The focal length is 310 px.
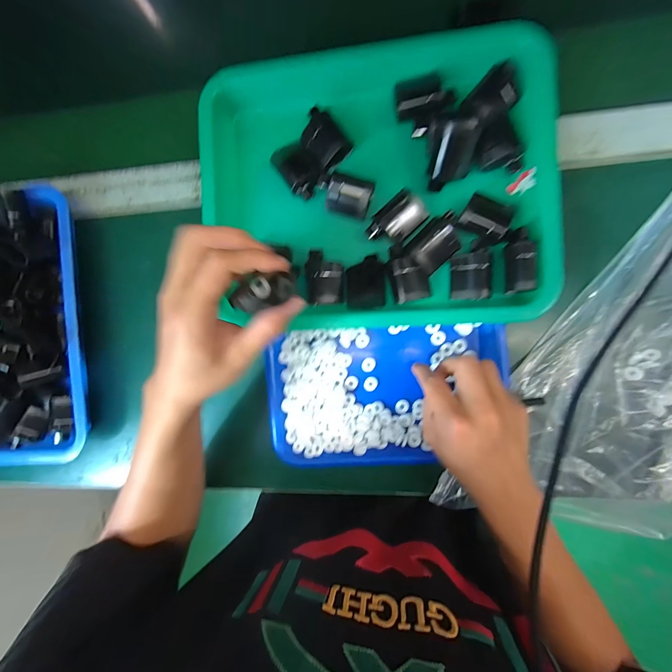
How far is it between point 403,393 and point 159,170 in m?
0.397

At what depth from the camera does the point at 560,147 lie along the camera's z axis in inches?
13.04

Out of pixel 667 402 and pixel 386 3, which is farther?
pixel 386 3

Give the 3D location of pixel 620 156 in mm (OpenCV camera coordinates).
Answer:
(281, -178, 309)

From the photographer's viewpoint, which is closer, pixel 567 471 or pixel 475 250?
pixel 475 250

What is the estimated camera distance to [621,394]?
11.45 inches

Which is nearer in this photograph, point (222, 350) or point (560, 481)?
point (222, 350)

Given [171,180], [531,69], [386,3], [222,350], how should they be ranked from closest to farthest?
[222,350] < [531,69] < [171,180] < [386,3]

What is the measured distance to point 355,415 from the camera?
0.345m

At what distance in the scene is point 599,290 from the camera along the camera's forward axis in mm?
312

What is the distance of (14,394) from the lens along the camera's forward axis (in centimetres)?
36.8

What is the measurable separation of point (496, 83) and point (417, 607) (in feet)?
1.449

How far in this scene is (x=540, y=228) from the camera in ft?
0.907

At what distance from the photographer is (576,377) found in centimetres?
30.7

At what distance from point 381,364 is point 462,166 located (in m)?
0.210

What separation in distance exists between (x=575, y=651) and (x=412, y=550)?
13.6 centimetres

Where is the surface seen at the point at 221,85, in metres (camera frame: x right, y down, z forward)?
(-0.115, -0.251, 0.314)

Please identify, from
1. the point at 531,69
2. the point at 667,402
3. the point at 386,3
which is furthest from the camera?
the point at 386,3

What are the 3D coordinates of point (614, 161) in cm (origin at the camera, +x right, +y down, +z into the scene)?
(27.7, -17.3, 31.1)

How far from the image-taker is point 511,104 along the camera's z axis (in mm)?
288

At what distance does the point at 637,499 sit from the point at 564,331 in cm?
18.4

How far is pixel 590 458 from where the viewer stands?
32.2cm

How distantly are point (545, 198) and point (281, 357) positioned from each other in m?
0.290
